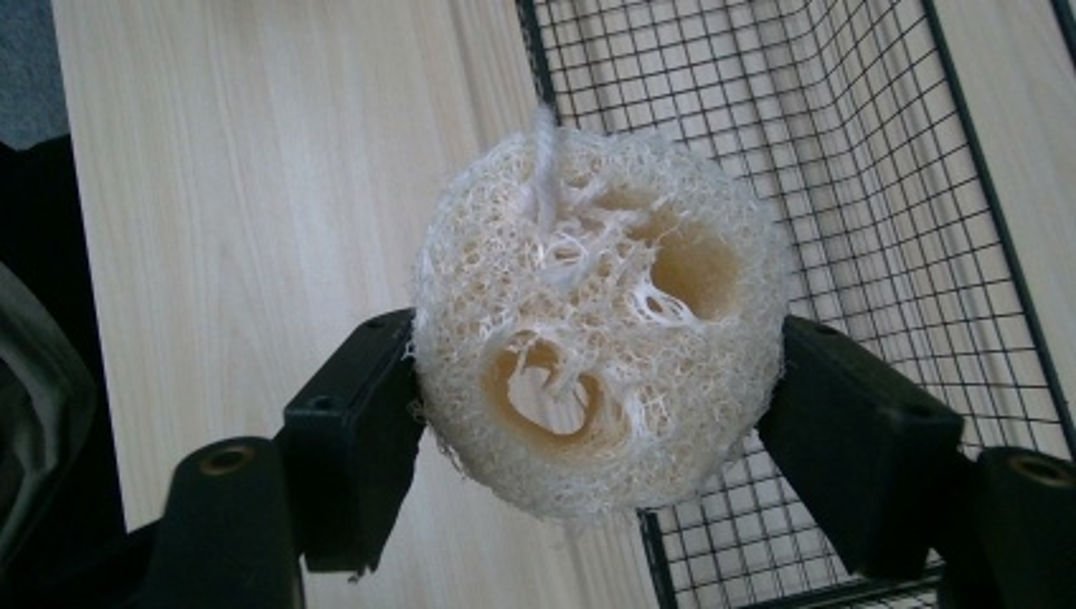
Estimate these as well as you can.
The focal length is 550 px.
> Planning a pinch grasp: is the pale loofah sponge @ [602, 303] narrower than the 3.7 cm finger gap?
No
